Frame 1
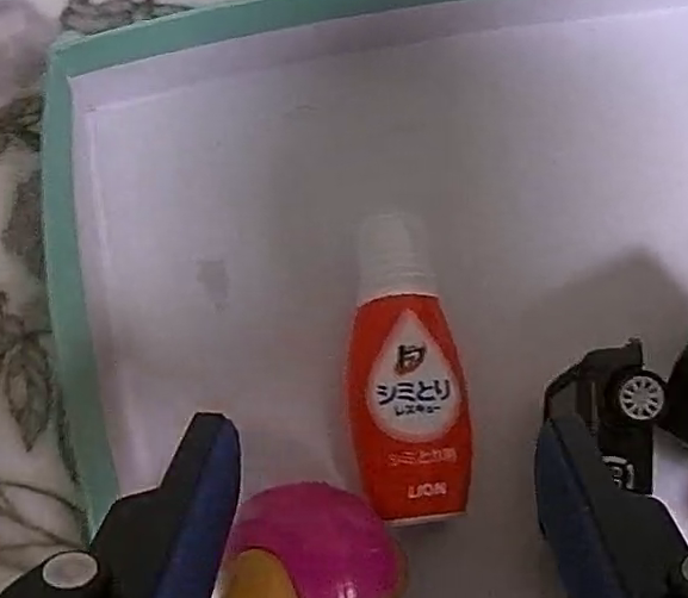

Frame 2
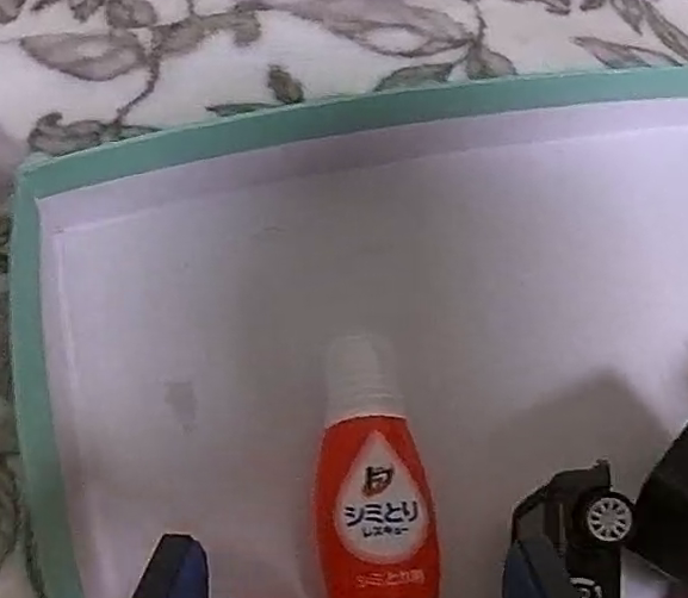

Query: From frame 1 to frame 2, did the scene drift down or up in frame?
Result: down
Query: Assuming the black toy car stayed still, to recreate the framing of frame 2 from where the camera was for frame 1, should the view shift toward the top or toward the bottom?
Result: toward the top
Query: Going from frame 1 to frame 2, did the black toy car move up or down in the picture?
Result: down
